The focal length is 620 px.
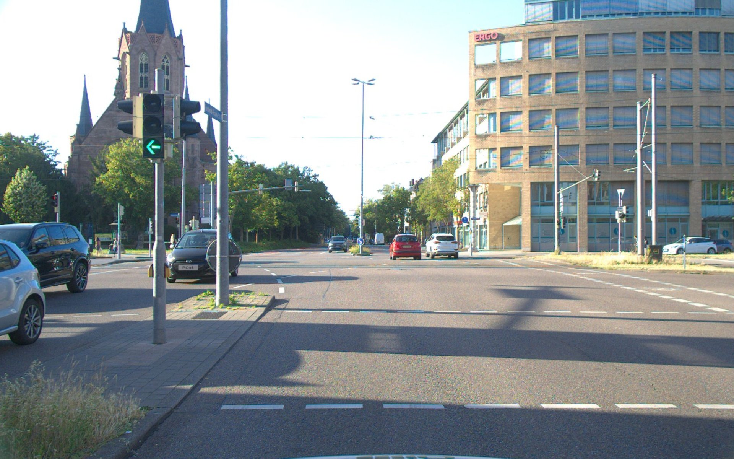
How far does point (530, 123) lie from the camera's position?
63.5 metres

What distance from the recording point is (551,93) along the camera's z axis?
62852 mm

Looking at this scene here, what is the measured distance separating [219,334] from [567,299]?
25.9ft

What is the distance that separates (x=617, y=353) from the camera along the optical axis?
25.2ft

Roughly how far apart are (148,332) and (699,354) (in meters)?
7.63

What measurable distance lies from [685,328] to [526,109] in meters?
56.3

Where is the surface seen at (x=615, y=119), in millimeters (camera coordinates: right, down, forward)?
(24295, -10107, 61786)

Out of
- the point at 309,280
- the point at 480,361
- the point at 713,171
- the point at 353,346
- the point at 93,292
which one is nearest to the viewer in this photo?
the point at 480,361

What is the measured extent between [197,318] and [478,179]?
56532 millimetres

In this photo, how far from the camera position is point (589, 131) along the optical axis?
61.9m

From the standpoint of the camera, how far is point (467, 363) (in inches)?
279

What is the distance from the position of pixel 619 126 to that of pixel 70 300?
58.0 meters

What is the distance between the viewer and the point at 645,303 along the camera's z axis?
42.7ft

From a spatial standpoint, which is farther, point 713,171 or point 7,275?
point 713,171

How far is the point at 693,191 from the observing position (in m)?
61.2

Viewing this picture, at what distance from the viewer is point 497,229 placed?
2948 inches

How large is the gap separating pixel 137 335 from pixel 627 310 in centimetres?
875

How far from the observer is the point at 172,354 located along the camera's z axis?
758 cm

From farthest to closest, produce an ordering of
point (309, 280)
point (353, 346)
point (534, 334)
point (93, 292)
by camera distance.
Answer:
point (309, 280)
point (93, 292)
point (534, 334)
point (353, 346)

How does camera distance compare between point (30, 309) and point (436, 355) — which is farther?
point (30, 309)

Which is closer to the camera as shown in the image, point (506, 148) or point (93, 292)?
point (93, 292)

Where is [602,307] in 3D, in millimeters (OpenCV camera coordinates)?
(4551, 1548, 12236)

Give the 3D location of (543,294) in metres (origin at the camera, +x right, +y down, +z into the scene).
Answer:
(4.01, 1.54, 14.48)
